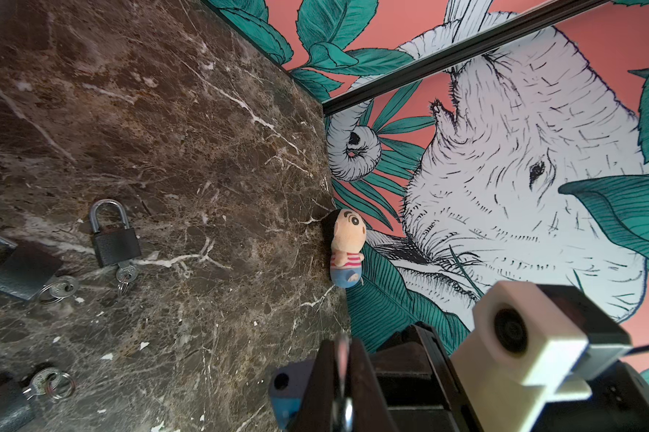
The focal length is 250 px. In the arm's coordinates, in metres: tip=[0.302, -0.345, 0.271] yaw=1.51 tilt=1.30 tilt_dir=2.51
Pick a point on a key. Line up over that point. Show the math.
Key: at (126, 274)
Where the gripper would land: (52, 353)
Offset right in the picture ~ 0.025 m
Offset up in the picture ~ 0.064 m
Picture right, in the arm's axes = (cos(yaw), sin(yaw)) = (cos(1.51), sin(1.51)) = (0.061, 0.998)
Picture up, in the arm's axes = (-sin(yaw), cos(yaw)) = (-0.998, 0.061)
Move = offset right * picture right + offset up * picture up = 0.025 * (0.061, 0.998) + 0.064 * (-0.998, 0.061) = (-0.062, 0.029) m
Target = tip + move = (0.302, -0.345) + (-0.062, 0.029) = (0.240, -0.316) m
Length of the move = sqrt((-0.062)**2 + 0.029**2) = 0.068 m
Lined up already (within 0.02 m)? 0.068 >= 0.02, so no
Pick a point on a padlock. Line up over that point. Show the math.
Padlock: at (116, 245)
Where the gripper would land: (52, 353)
Offset right in the picture ~ 0.007 m
Offset up in the picture ~ 0.085 m
Picture right, in the arm's axes = (cos(yaw), sin(yaw)) = (cos(1.51), sin(1.51)) = (0.061, 0.998)
Picture up, in the arm's axes = (-sin(yaw), cos(yaw)) = (-0.998, 0.061)
Move = offset right * picture right + offset up * picture up = 0.007 * (0.061, 0.998) + 0.085 * (-0.998, 0.061) = (-0.084, 0.012) m
Target = tip + move = (0.302, -0.345) + (-0.084, 0.012) = (0.218, -0.333) m
Length of the move = sqrt((-0.084)**2 + 0.012**2) = 0.085 m
Lined up already (within 0.02 m)? 0.085 >= 0.02, so no
